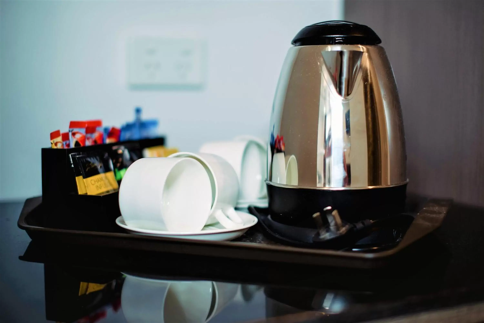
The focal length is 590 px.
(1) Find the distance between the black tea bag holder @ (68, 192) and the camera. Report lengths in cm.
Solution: Approximately 66.3cm.
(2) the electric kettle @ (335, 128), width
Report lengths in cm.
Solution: Approximately 13.7cm.
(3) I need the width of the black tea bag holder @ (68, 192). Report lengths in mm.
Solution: That'd be about 164mm.
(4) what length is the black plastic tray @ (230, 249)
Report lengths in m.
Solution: Probably 0.413m.
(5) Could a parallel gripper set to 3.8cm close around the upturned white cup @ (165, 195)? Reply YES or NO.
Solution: NO.
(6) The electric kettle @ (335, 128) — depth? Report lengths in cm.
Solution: It's roughly 59.7cm from the lens.
